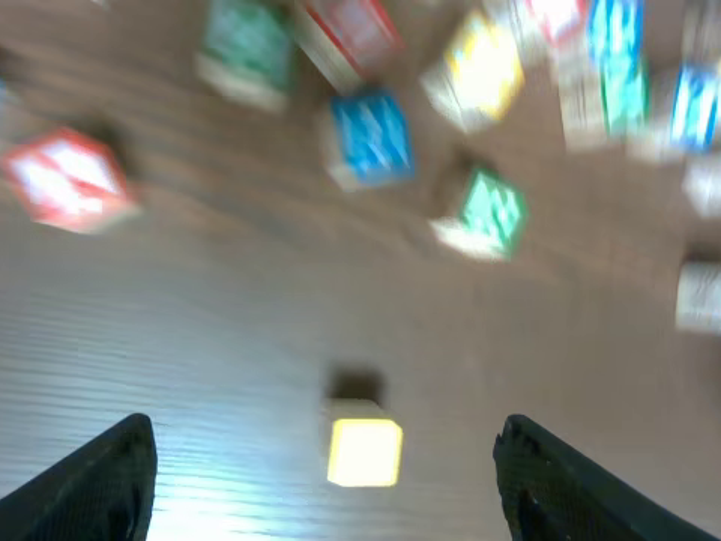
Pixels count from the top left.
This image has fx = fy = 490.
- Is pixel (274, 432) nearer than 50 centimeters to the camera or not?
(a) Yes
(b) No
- (a)
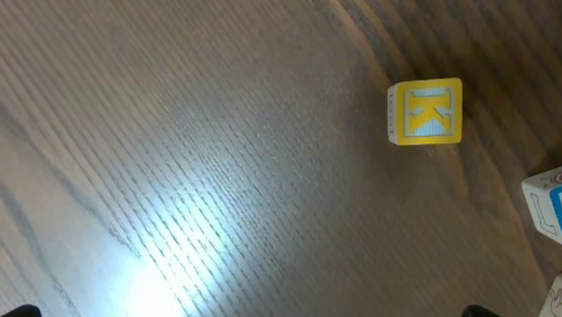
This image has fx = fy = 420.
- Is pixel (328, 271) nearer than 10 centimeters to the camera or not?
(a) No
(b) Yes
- (a)
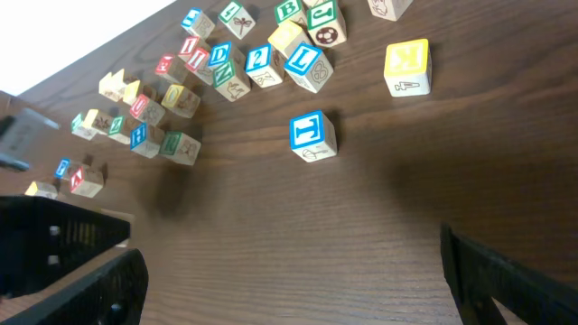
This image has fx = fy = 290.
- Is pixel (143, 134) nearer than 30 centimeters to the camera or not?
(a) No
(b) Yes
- (a)
